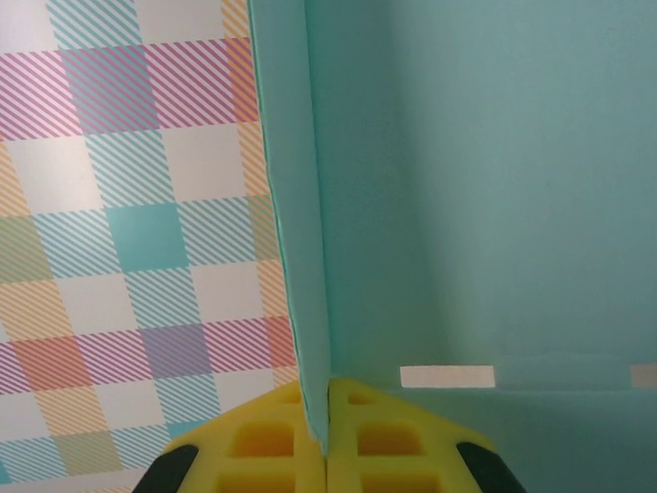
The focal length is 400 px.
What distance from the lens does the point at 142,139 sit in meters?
0.46

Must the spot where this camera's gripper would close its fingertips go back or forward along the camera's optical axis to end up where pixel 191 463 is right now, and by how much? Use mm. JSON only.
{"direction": "back", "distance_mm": 33}

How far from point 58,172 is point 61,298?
17.2 centimetres

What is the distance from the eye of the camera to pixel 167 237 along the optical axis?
510 mm

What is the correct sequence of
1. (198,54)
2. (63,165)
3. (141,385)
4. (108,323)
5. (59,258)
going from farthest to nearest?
(141,385) → (108,323) → (59,258) → (63,165) → (198,54)

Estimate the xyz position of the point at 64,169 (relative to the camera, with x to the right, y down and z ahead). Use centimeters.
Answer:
(-30.3, -9.1, 46.8)

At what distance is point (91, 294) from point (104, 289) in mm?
19

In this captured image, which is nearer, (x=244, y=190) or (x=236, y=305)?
(x=244, y=190)

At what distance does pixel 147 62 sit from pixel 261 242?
0.789ft

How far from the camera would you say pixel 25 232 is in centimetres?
49.3

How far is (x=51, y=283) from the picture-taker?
1.711 feet

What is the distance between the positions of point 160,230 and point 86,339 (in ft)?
0.66

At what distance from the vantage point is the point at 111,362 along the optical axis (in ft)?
1.88

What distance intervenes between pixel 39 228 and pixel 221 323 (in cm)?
25.4

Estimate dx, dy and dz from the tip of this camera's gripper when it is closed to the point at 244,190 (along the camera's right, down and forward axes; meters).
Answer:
(-0.096, -0.105, 0.400)

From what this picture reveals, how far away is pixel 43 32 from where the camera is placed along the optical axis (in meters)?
0.41

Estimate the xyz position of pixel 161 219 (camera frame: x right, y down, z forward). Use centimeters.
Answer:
(-20.0, -3.5, 50.0)

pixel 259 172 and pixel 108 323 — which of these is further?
pixel 108 323

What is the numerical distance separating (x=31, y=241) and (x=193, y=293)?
0.678 feet

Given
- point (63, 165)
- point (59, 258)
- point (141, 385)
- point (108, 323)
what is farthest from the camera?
point (141, 385)

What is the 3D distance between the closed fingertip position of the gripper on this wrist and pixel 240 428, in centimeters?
2.8

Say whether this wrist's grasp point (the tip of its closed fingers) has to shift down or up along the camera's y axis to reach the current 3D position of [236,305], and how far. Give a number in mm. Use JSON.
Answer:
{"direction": "down", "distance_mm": 44}

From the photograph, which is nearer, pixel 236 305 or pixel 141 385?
pixel 236 305

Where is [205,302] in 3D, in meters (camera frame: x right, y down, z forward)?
(-0.159, 0.074, 0.549)

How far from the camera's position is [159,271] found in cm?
52.6

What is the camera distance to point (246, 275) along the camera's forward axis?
21.17 inches

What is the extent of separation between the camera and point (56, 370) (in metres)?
0.57
